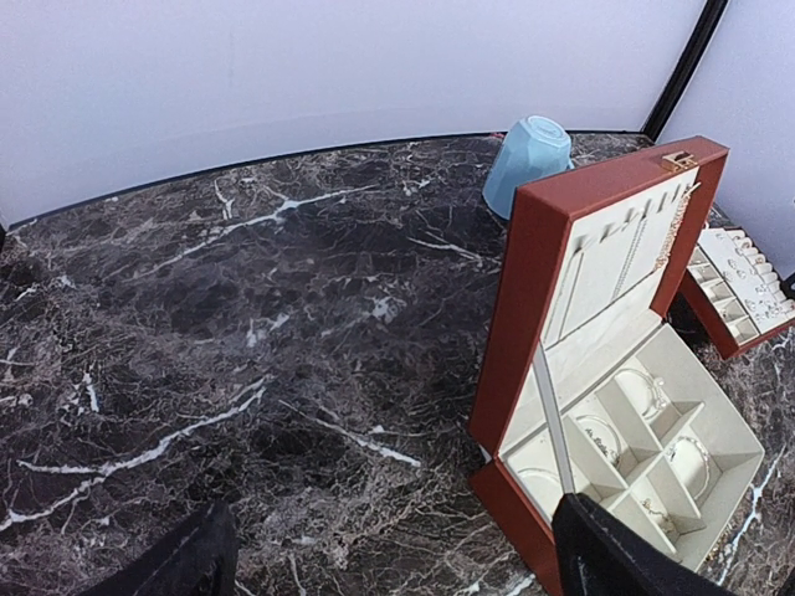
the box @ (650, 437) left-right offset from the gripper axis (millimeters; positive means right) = 215
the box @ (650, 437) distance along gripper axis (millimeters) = 161
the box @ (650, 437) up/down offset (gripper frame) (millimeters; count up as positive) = -137
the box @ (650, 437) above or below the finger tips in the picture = above
